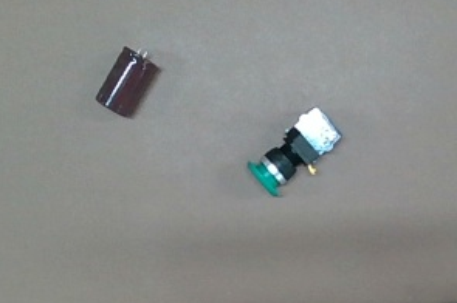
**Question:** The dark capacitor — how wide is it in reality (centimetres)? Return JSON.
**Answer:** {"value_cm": 3.2}

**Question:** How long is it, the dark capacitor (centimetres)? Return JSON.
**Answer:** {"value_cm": 5.3}

